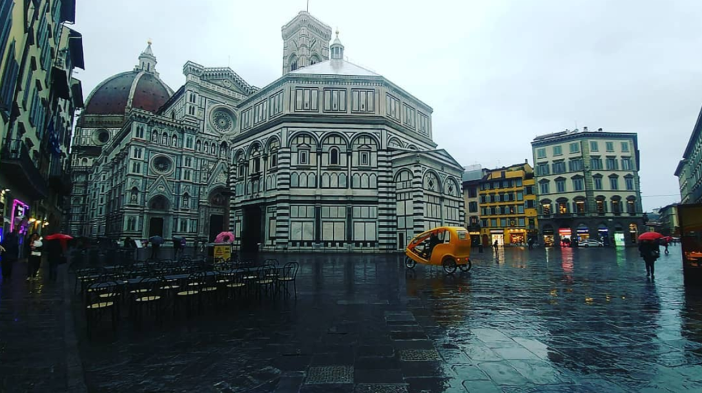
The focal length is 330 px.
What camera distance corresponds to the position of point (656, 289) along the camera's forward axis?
30.7 ft

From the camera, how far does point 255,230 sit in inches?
1315

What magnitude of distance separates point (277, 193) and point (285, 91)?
1043cm

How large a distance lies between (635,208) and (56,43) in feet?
222

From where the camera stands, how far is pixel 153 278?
273 inches

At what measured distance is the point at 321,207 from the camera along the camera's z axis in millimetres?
31015

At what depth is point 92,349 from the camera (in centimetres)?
456

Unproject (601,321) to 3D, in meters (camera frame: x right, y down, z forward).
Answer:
(4.38, 2.18, 5.86)

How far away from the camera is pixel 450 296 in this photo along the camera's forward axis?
8.34 m

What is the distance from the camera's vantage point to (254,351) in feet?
14.5

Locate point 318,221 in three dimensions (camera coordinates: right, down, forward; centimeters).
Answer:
(-297, 233, 3081)

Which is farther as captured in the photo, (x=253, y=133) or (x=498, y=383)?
(x=253, y=133)

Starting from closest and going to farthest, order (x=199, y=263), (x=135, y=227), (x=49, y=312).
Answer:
(x=49, y=312)
(x=199, y=263)
(x=135, y=227)

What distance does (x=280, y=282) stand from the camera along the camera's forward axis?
10.4 meters

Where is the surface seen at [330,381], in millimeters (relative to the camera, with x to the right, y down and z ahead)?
(-215, 1930, 3493)

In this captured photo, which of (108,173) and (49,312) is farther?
(108,173)

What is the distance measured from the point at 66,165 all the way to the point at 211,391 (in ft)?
156

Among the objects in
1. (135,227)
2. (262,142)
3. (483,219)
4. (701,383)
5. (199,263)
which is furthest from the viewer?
(483,219)

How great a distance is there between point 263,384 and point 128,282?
442 centimetres

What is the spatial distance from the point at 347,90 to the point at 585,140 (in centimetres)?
3909

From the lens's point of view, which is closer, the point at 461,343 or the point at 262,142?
the point at 461,343

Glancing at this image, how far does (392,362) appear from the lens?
13.1 ft

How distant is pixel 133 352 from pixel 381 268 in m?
12.3
